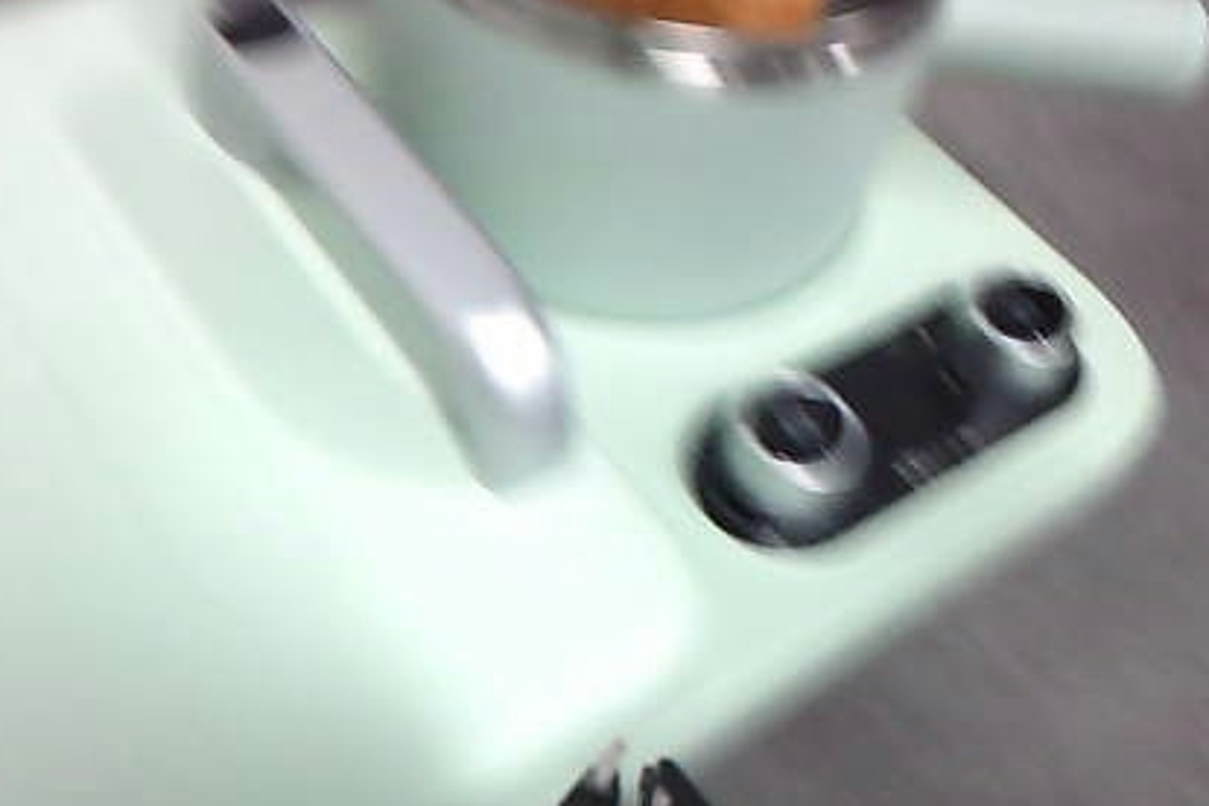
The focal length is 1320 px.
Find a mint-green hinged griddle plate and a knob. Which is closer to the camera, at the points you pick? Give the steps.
Mint-green hinged griddle plate: pixel (185, 690), depth ≈ 25.4 cm
Knob: pixel (795, 445), depth ≈ 32.5 cm
Compare the depths: 25.4 < 32.5
Closer to the camera: mint-green hinged griddle plate
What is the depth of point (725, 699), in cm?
30.3
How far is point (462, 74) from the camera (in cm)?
31.5
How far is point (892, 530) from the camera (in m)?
0.33
